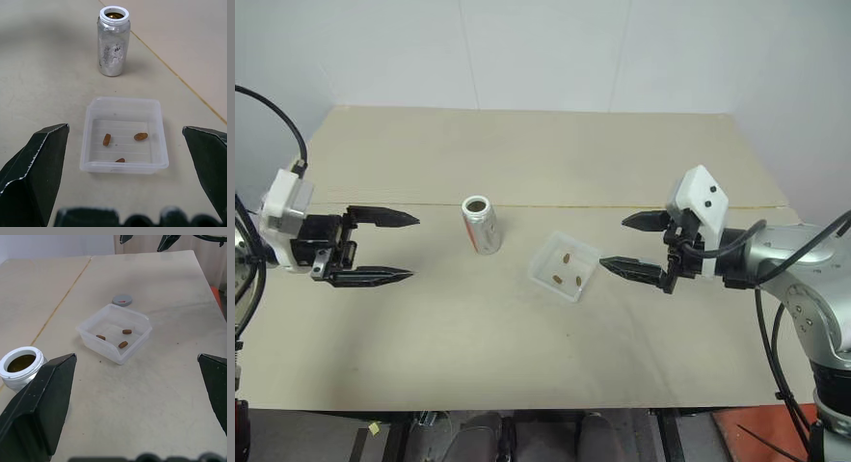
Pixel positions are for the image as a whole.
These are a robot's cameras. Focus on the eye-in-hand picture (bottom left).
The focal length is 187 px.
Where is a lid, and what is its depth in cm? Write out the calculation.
Pixel: (123, 299)
Edge pixels: (112, 301), (132, 301)
Span in pixels = 132 − 112 = 20 px
Physical span ≈ 4.9 cm
Distance = focal length × physical span / span in pixels = 187 × 4.9 / 20 = 45.8 cm
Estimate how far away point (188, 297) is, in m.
0.458
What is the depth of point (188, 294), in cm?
47.0
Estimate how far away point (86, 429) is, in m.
0.240
